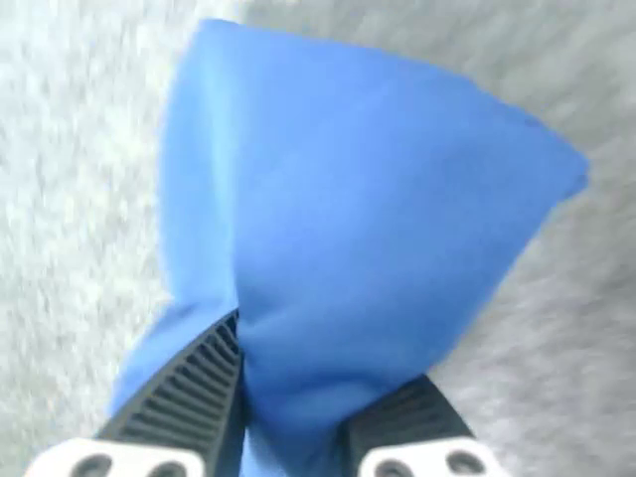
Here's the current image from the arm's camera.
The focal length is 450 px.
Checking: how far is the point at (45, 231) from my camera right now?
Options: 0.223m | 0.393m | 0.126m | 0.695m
0.223m
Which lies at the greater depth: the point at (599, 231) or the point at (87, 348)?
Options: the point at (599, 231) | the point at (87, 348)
the point at (87, 348)
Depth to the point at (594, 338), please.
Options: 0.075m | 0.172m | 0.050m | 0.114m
0.172m
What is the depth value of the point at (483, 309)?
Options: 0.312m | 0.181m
0.181m
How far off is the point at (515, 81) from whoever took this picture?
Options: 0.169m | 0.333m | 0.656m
0.169m
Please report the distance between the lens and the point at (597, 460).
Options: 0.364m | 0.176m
0.176m
